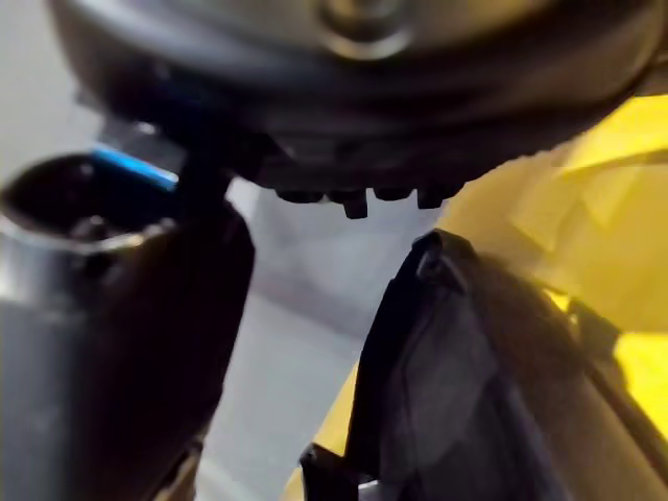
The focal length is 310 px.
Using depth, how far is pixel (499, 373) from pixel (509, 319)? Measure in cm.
2 cm
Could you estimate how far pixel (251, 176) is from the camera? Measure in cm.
7 cm
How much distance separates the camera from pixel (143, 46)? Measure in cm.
4 cm
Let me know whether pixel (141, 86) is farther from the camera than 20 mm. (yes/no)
Yes
